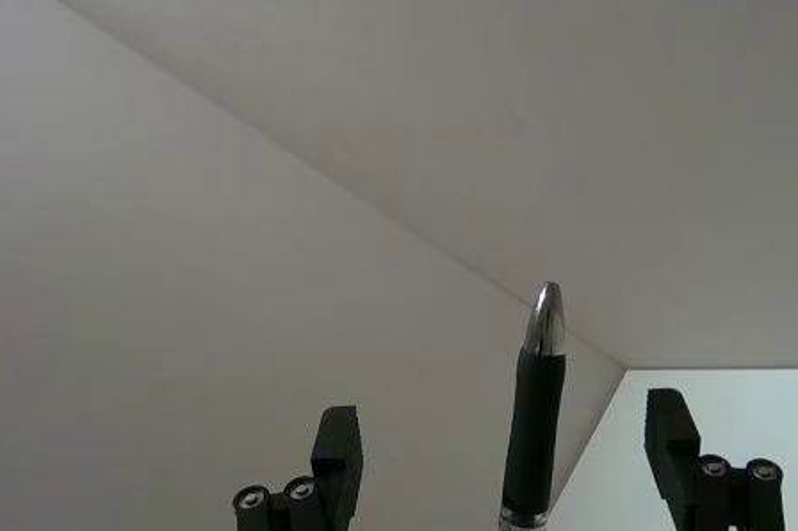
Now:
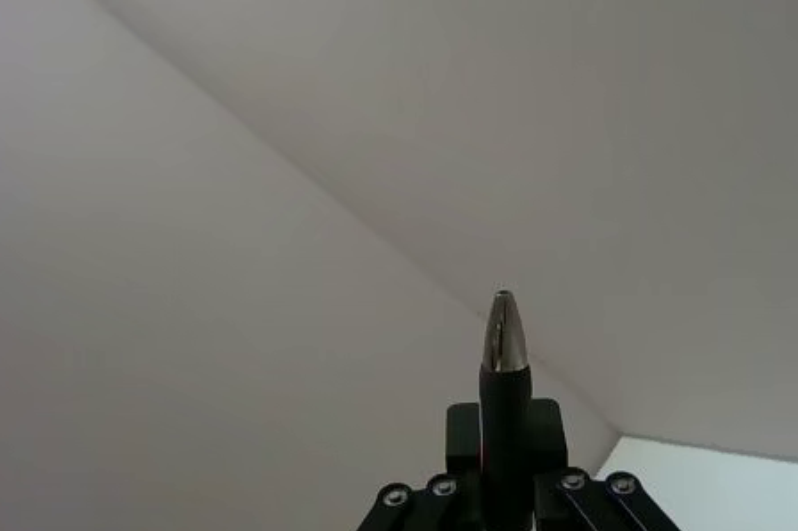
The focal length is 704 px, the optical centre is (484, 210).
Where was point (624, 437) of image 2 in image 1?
[630, 370]
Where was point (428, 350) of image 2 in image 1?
[428, 308]
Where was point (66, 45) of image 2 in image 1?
[34, 46]
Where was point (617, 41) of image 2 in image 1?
out of view
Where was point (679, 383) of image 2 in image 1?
[667, 307]
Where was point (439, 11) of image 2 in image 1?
out of view
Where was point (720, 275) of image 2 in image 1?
[678, 185]
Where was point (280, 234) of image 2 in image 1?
[269, 210]
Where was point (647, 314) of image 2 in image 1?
[622, 239]
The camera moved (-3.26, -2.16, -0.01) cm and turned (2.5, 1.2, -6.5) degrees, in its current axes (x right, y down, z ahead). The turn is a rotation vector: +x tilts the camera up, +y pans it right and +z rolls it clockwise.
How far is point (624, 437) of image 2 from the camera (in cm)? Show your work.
Match in image 1: (630, 370)
Lens distortion: small
With the camera's turn undone = (630, 370) rotated by (-2.5, -1.2, 6.5) degrees = (595, 417)
Parallax in x = 595 - 624 = -29 px
Pixels from centre = 595 - 484 = 111 px
Depth = (focal length * move right - pixels from centre * move ahead) / parallax = (704 * (-3.26) - 111 * (-0.01)) / (-29) = (-2295.04 - (-1.11)) / (-29) = -2293.93 / (-29) = 79.1 cm
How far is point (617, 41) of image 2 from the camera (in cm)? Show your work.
Match in image 1: out of view, so can't triangulate
Estimated depth: about 30.1 cm
